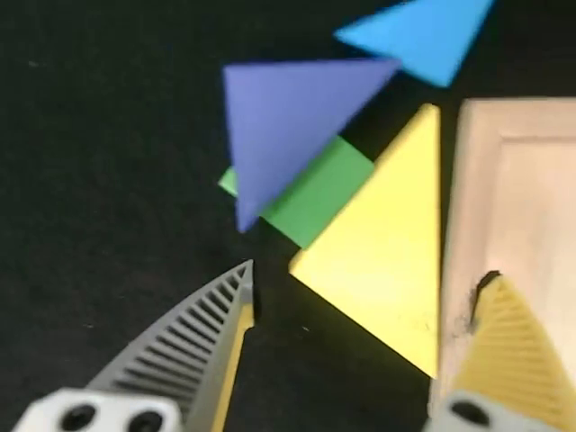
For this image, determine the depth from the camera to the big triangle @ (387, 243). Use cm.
13.4

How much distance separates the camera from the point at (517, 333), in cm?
9.5

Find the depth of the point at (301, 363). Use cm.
15.1

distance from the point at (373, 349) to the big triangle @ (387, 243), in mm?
42

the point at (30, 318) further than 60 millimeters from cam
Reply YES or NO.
YES

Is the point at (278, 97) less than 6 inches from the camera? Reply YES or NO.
YES

